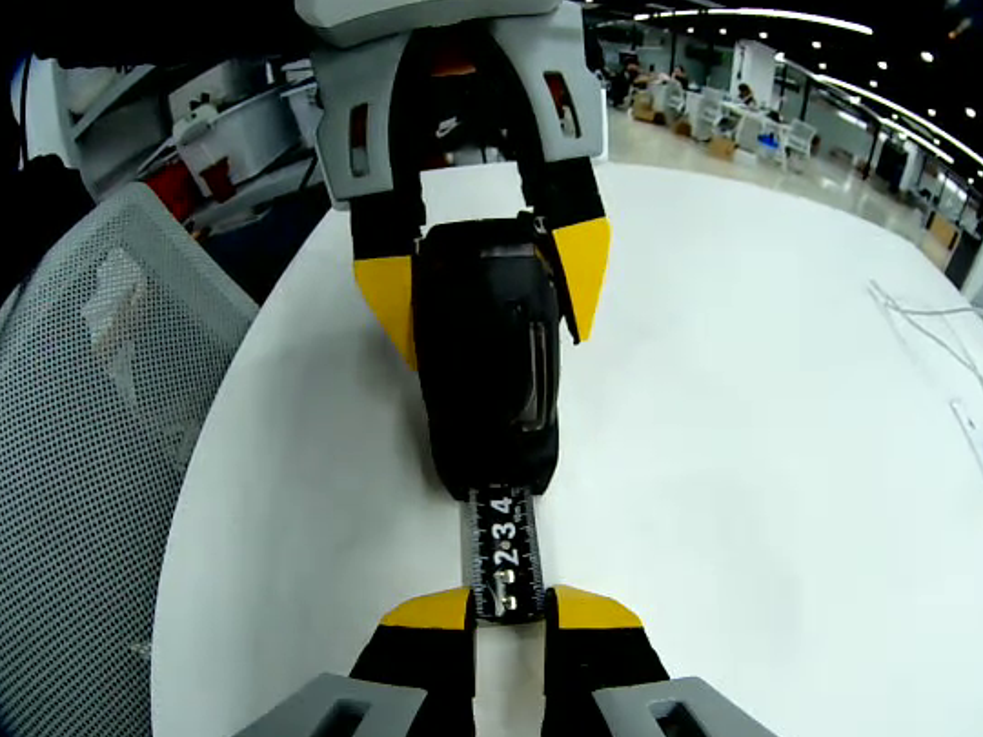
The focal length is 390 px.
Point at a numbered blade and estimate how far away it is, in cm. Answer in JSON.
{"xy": [501, 515], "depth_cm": 13.3}
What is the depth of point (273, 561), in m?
0.128
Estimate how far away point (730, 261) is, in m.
0.265
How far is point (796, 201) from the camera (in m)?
0.410
